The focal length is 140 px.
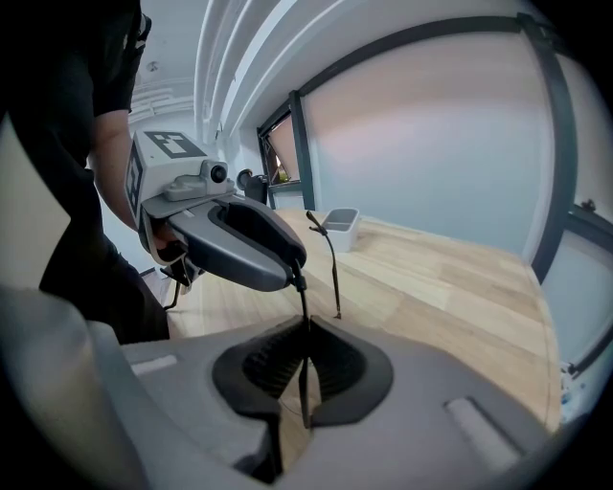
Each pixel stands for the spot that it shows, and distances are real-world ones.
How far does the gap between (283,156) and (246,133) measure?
67.2 cm

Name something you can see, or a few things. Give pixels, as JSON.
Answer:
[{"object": "glasses", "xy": [332, 269]}]

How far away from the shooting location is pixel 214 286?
1.003 feet

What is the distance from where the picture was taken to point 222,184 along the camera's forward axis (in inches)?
5.21

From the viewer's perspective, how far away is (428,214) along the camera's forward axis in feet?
2.22

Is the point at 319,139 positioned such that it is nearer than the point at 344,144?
No

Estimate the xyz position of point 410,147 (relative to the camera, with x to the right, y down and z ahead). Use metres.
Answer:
(0.568, -0.540, 0.609)

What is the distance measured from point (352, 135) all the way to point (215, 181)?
108.9 centimetres

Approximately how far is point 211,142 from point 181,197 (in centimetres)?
302.2

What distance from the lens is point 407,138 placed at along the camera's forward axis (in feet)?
1.95

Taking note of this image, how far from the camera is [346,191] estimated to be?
1100 millimetres

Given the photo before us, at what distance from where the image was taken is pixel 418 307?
187 millimetres

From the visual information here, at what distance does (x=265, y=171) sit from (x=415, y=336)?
90.41 inches

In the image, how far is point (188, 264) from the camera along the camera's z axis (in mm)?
128

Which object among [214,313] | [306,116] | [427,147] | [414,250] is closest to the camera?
[214,313]

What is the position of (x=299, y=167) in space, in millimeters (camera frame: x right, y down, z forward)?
(-83, -748, 1280)

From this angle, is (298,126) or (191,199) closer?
(191,199)

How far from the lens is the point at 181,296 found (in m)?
0.28
